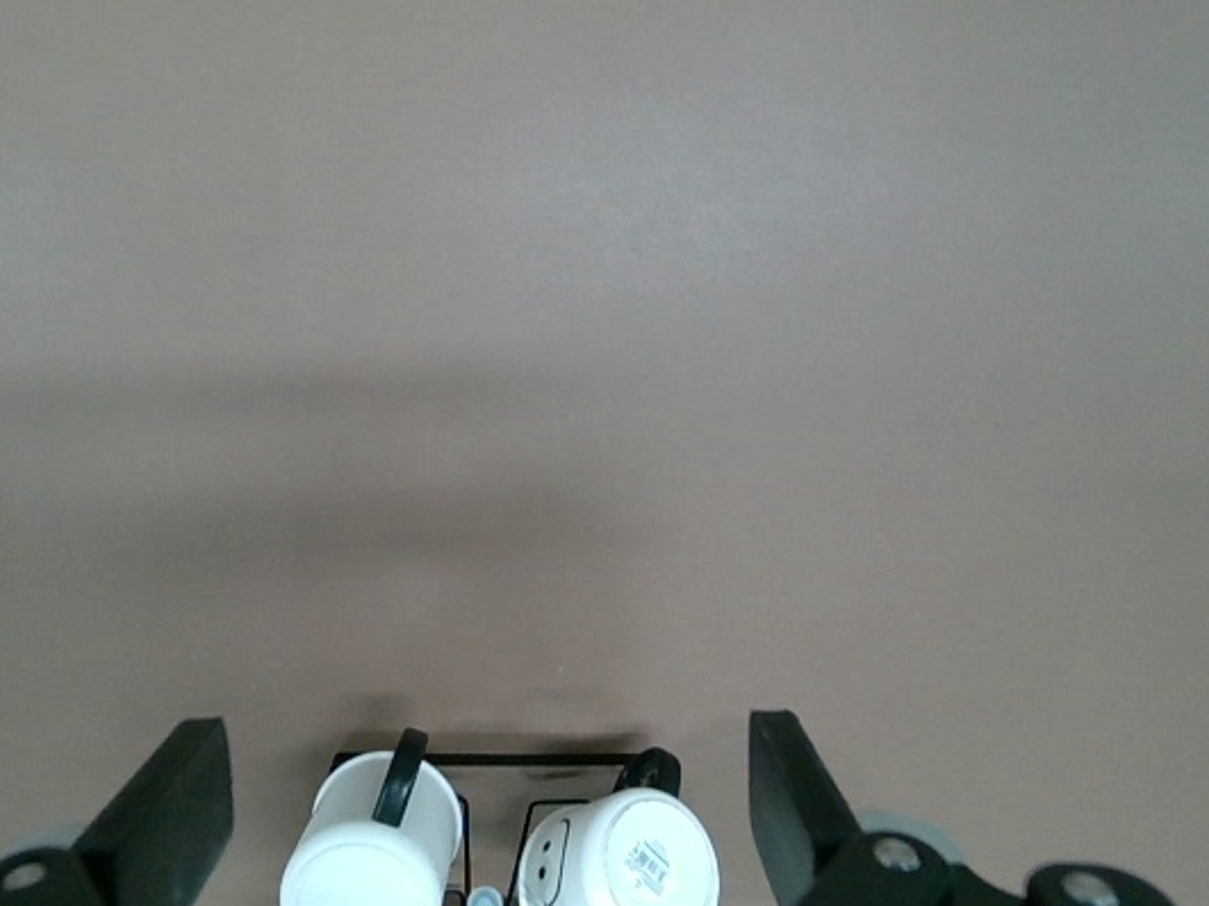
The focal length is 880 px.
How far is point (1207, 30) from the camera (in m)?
0.55
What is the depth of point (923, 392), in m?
0.58
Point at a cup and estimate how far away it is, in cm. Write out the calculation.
Position in the image: (365, 882)
Edges: (308, 826), (449, 866)
Size in pixels = sqrt((449 - 308)^2 + (866 - 826)^2) = 147 px
True size: about 8.1 cm
Depth = focal length * true size / size in pixels = 880 * 8.1 / 147 = 48.5 cm
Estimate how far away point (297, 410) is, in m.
0.58
